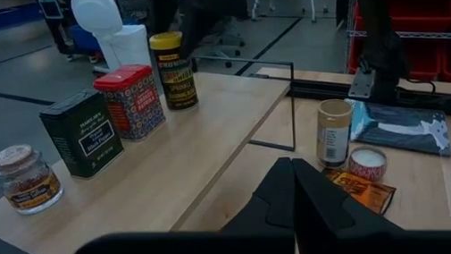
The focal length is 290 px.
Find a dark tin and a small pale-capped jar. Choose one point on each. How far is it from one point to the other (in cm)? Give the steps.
Dark tin: at (81, 131), depth: about 29.7 cm
Small pale-capped jar: at (21, 176), depth: about 26.2 cm
Offset in the image plane: about 5.2 cm
Depth offset = 29.7 - 26.2 = 3.5 cm
Straight-line distance = sqrt(offset in the image plane^2 + depth offset^2) = sqrt(5.2^2 + 3.5^2) = 6.3 cm
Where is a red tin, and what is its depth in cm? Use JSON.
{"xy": [132, 100], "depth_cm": 35.2}
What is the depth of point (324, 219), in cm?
6.4
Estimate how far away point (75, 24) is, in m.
3.126
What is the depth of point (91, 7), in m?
2.156
